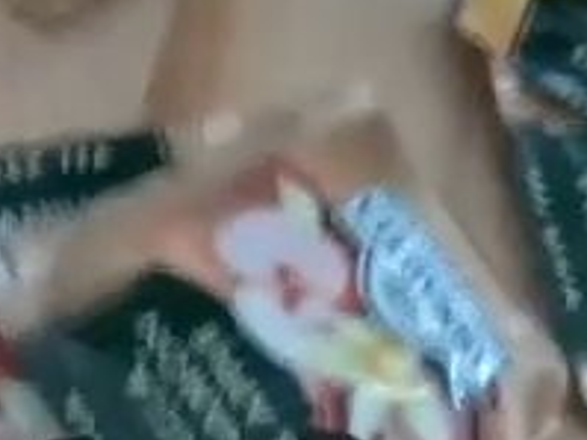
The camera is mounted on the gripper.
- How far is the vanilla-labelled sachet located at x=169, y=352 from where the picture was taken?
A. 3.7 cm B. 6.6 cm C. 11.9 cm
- C.
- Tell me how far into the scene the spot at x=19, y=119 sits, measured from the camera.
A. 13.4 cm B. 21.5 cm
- A.
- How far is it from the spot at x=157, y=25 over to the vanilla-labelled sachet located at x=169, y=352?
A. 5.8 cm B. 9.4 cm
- A.
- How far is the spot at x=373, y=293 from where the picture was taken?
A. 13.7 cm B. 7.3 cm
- A.
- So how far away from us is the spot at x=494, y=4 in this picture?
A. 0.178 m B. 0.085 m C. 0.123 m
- A.
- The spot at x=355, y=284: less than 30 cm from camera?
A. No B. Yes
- B.
